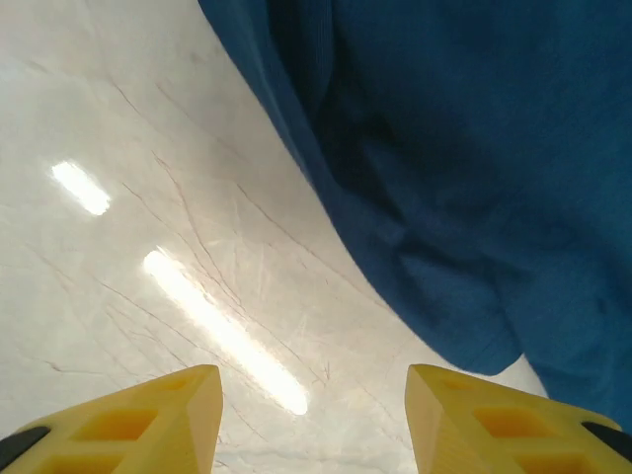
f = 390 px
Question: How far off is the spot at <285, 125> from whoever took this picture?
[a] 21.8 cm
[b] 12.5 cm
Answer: b

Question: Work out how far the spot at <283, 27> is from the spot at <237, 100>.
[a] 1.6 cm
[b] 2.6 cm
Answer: b

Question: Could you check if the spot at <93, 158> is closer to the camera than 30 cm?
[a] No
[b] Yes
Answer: b

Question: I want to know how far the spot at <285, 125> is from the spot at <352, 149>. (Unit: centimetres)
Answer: 2.4 cm

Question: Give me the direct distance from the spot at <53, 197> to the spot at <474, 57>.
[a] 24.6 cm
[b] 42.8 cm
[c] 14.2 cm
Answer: c

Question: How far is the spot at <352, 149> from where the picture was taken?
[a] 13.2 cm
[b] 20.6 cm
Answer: a

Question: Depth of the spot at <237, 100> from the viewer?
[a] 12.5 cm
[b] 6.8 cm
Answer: a

